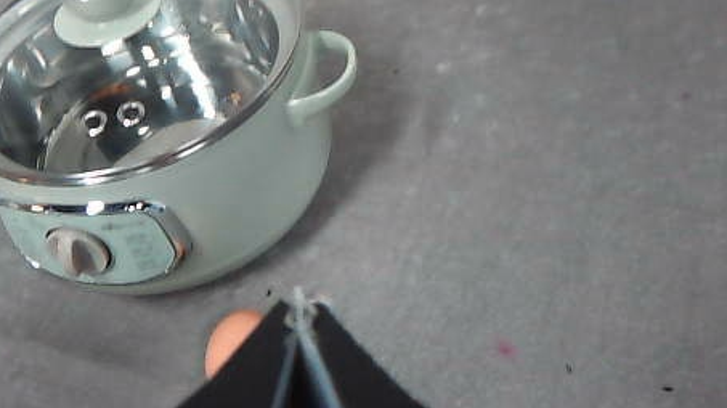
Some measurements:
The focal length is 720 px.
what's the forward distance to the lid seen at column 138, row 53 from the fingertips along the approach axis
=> About 42.0 centimeters
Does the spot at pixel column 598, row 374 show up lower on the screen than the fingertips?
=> Yes
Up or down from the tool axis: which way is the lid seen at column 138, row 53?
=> Down
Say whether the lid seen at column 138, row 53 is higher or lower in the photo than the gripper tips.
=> Higher
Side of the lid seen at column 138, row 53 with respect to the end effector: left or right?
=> Left
